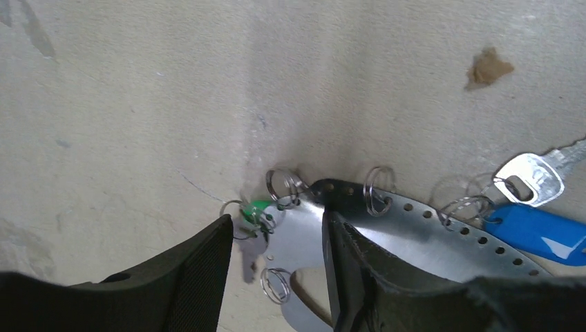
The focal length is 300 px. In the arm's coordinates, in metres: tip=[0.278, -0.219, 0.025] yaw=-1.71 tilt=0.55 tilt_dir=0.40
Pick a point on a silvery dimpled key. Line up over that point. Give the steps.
Silvery dimpled key: at (542, 171)
Where the gripper would land: (289, 206)
Error right in the image ≈ 0.110 m
Error up in the image ≈ 0.032 m
Image right, in the arm's axes = (cos(yaw), sin(yaw)) = (cos(-1.71), sin(-1.71)) = (-0.139, -0.990)
Image up, in the arm's axes = (-sin(yaw), cos(yaw)) = (0.990, -0.139)
Move = error right · image right + error up · image up = 0.110 · (-0.139, -0.990) + 0.032 · (0.990, -0.139) = (0.016, -0.113) m
Goal = tip + move = (0.278, -0.219) + (0.016, -0.113) = (0.294, -0.332) m
Distance to move = √(0.016² + (-0.113)²) = 0.114 m
Already lined up (within 0.02 m)? 0.114 ≥ 0.02, so no
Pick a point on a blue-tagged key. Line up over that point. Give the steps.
Blue-tagged key: at (537, 232)
Where the gripper would land: (289, 206)
Error right in the image ≈ 0.116 m
Error up in the image ≈ 0.004 m
Image right, in the arm's axes = (cos(yaw), sin(yaw)) = (cos(-1.71), sin(-1.71)) = (-0.139, -0.990)
Image up, in the arm's axes = (-sin(yaw), cos(yaw)) = (0.990, -0.139)
Move = error right · image right + error up · image up = 0.116 · (-0.139, -0.990) + 0.004 · (0.990, -0.139) = (-0.012, -0.115) m
Goal = tip + move = (0.278, -0.219) + (-0.012, -0.115) = (0.266, -0.334) m
Distance to move = √((-0.012)² + (-0.115)²) = 0.116 m
Already lined up (within 0.02 m)? 0.116 ≥ 0.02, so no
